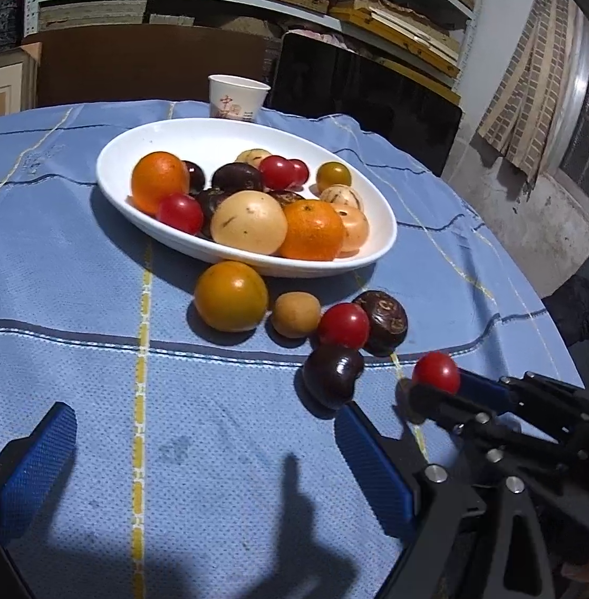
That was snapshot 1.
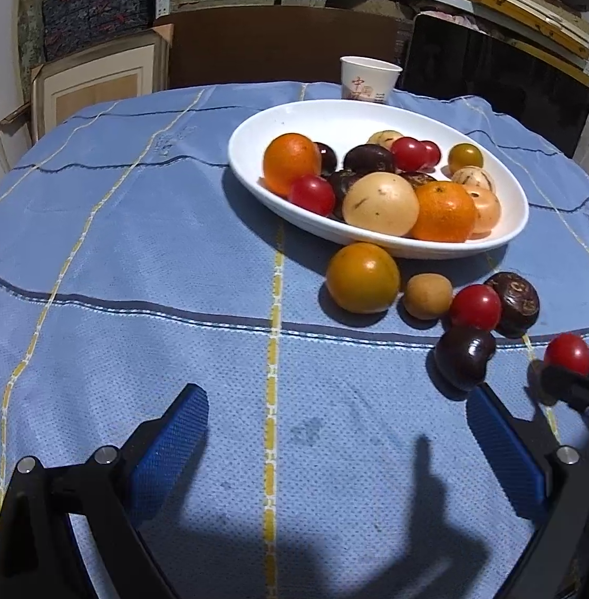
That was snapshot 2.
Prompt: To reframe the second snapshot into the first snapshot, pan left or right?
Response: right

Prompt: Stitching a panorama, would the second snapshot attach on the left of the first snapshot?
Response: yes

